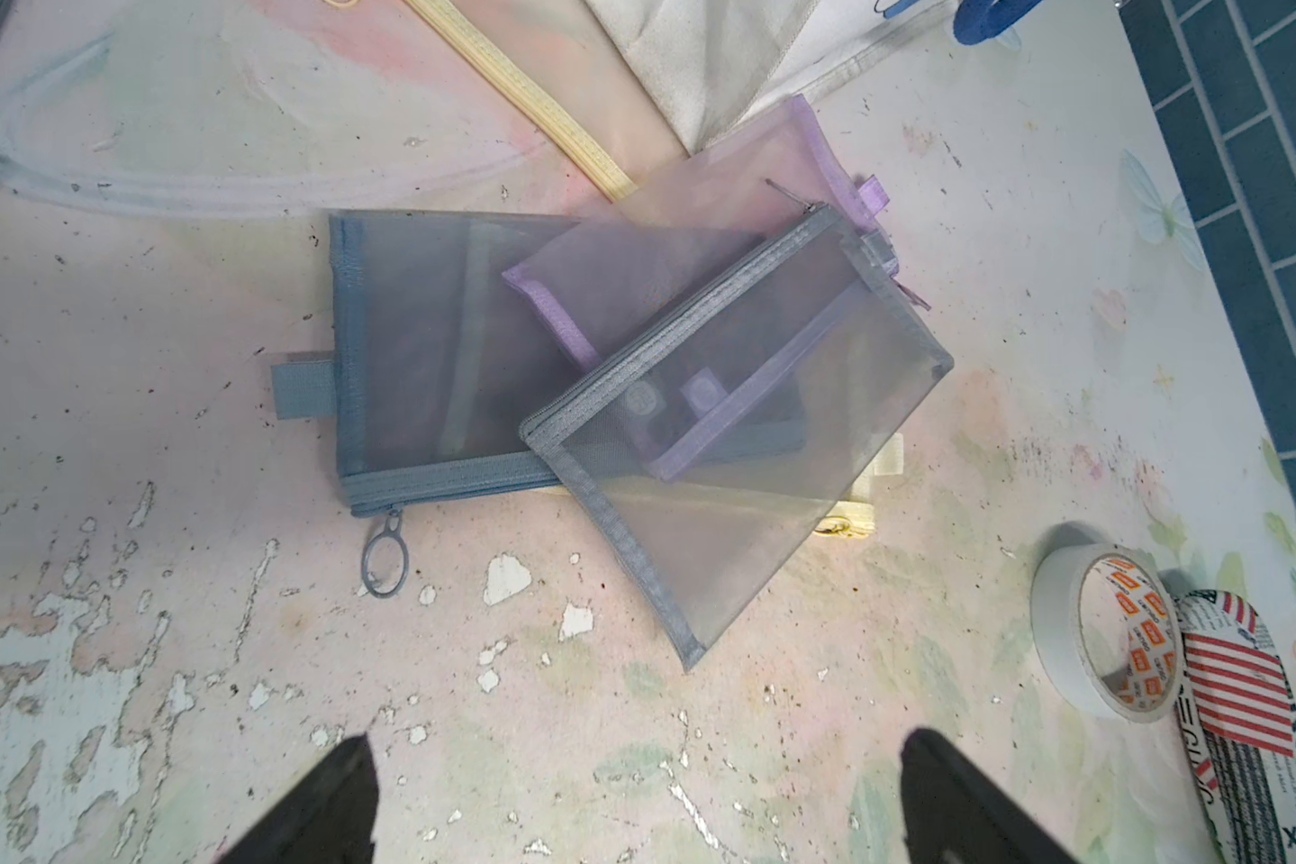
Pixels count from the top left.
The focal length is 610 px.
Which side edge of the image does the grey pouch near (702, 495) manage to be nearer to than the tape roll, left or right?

Left

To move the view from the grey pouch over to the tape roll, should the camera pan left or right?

Right

